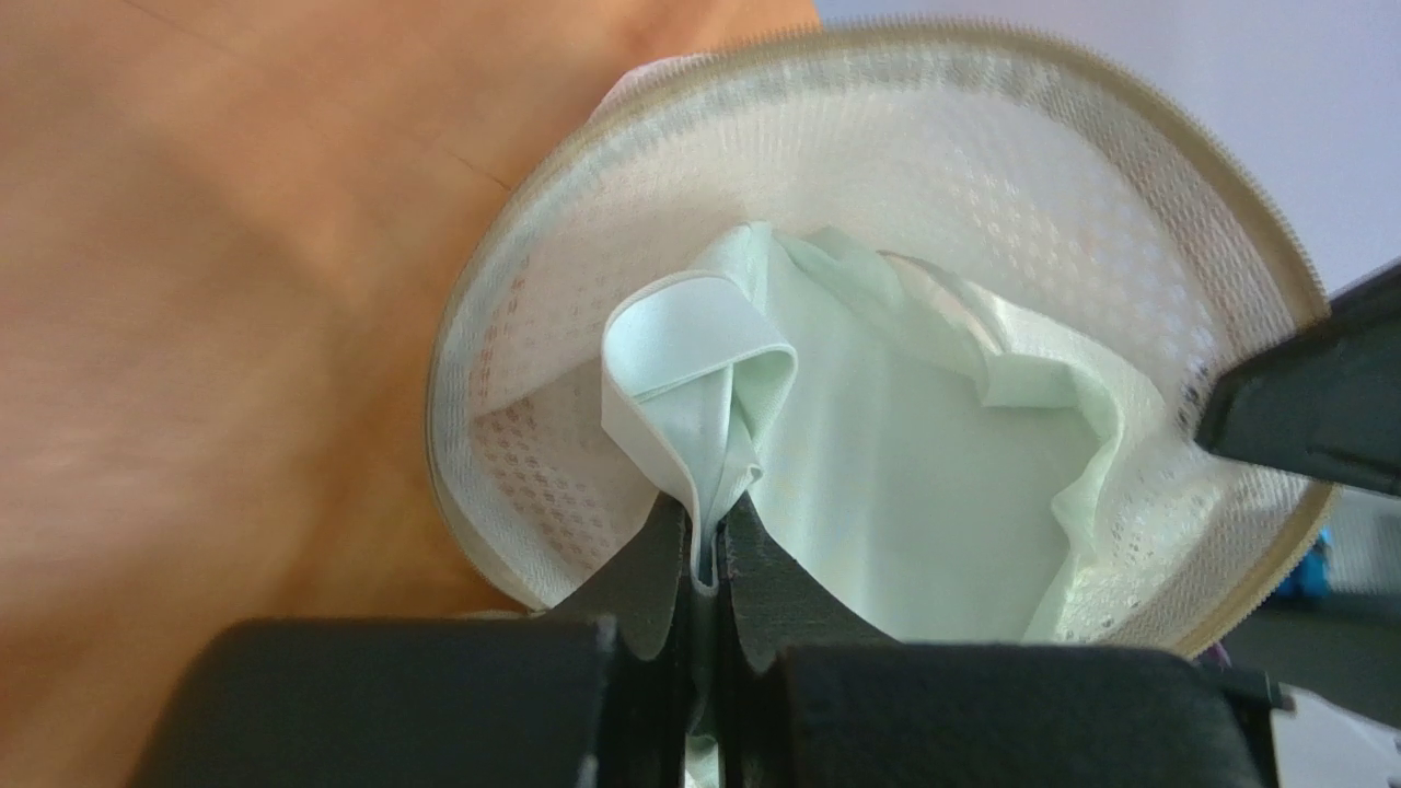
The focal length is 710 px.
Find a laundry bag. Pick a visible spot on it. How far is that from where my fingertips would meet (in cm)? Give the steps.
Where the fingertips would meet: at (707, 491), depth ≈ 14.9 cm
Laundry bag: at (878, 280), depth ≈ 16.0 cm
Forward = object depth − fingertip depth = 16.0 − 14.9 = 1.1 cm
Right of the fingertips ≈ 3.8 cm
Down from the fingertips ≈ -4.6 cm
Total distance = √(forward² + right² + down²) = √(1.1² + 3.8² + (-4.6)²) = 6.1 cm
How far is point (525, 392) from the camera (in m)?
0.137
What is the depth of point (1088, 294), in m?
0.127
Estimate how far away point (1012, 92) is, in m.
0.114
